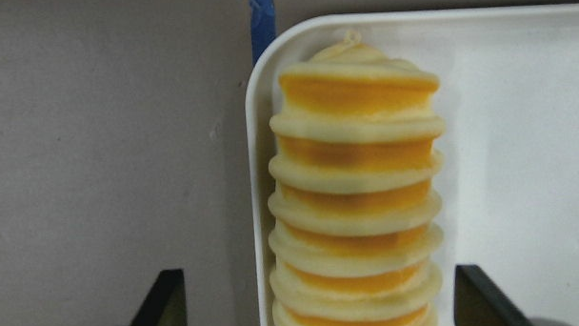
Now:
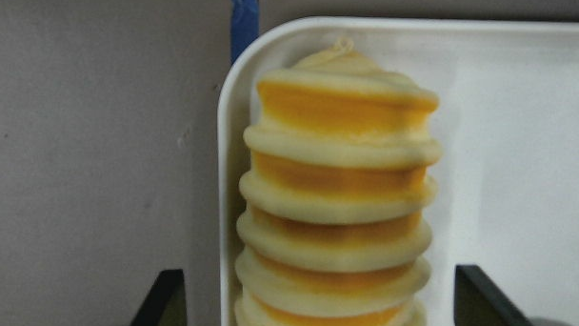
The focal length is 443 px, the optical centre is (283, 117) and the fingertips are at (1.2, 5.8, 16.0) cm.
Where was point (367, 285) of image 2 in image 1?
[388, 247]
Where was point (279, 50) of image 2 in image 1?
[295, 47]
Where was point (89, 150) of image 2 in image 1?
[133, 147]
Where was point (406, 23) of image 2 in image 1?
[406, 15]
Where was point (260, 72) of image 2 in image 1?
[280, 68]
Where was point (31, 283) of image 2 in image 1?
[86, 270]
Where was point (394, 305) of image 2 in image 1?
[412, 264]
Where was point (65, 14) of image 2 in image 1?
[105, 29]
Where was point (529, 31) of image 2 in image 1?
[516, 15]
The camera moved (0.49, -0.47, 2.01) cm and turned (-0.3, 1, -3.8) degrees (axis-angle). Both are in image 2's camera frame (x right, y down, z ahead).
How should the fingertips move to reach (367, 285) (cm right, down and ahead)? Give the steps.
In image 1: (388, 247)
Lens distortion: small
Without the rotation = (388, 247) rotated by (0.3, -1, 3.8) degrees = (371, 250)
Parallax in y = 250 − 285 = -35 px
Pixels from centre = 250 − 117 = 133 px
Depth = (focal length × move down − pixels from centre × move ahead) / parallax = (443 × (-0.47) − 133 × 2.01) / (-35) = (-208.21 − 267.33) / (-35) = -475.54 / (-35) = 13.6 cm
Right of the camera = (x − centre x) × depth / focal length = (367 − 283) × 13.6 / 443 = 2.6 cm
Down from the camera = (y − centre y) × depth / focal length = (285 − 117) × 13.6 / 443 = 5.2 cm
Offset = (right, down, depth) − fingertips = (2.6, 5.2, 13.6) − (1.2, 5.8, 16.0) = (1.4, -0.6, -2.4) cm
Is that point where the fingertips would close? yes
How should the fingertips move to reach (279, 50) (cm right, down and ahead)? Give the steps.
In image 1: (295, 47)
Lens distortion: small
Without the rotation = (295, 47) rotated by (0.3, -1, 3.8) degrees = (292, 45)
Parallax in x = 292 − 279 = 13 px
Pixels from centre = 292 − 283 = 9 px
Depth = (focal length × move right − pixels from centre × move ahead) / parallax = (443 × 0.49 − 9 × 2.01) / 13 = (217.07 − 18.09) / 13 = 198.98 / 13 = 15.3 cm
Right of the camera = (x − centre x) × depth / focal length = (279 − 283) × 15.3 / 443 = -0.1 cm
Down from the camera = (y − centre y) × depth / focal length = (50 − 117) × 15.3 / 443 = -2.3 cm
Offset = (right, down, depth) − fingertips = (-0.1, -2.3, 15.3) − (1.2, 5.8, 16.0) = (-1.3, -8.1, -0.7) cm
Is that point where the fingertips would close? no
